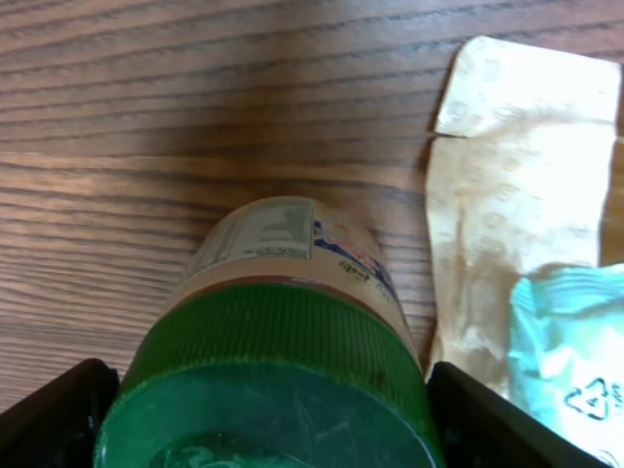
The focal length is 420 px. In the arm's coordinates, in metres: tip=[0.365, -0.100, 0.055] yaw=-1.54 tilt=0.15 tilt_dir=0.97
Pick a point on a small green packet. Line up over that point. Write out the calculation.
Small green packet: at (593, 313)
Going straight down, the gripper lands at: (279, 267)
Offset right in the picture ≈ 0.074 m
Offset up in the picture ≈ 0.017 m (measured in the arm's xy plane; from this camera angle, the point appears below the landing spot)
Picture right, in the arm's axes = (cos(yaw), sin(yaw)) = (cos(-1.54), sin(-1.54)) = (0.031, -1.000)
Picture up, in the arm's axes = (-sin(yaw), cos(yaw)) = (1.000, 0.031)
Move = offset right × picture right + offset up × picture up = 0.074 × (0.031, -1.000) + 0.017 × (1.000, 0.031) = (0.019, -0.073) m
New position = tip + move = (0.365, -0.100) + (0.019, -0.073) = (0.384, -0.173) m
Length of the move = √(0.019² + (-0.073)²) = 0.075 m
Lined up before the move (within 0.02 m)? 0.075 ≥ 0.02, so no
